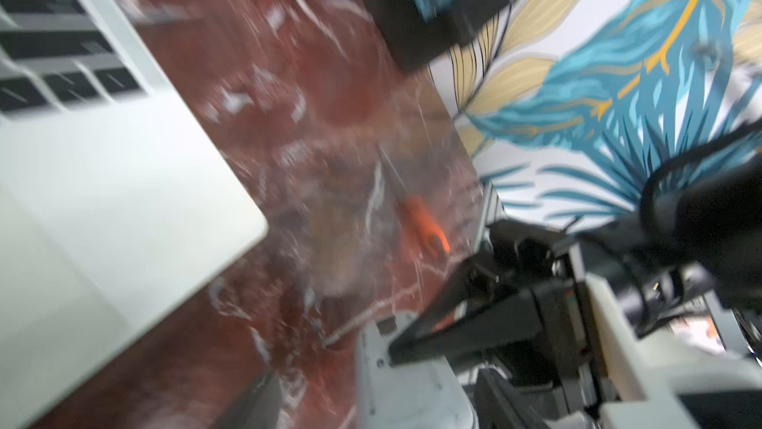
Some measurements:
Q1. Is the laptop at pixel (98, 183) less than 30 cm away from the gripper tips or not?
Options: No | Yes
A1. Yes

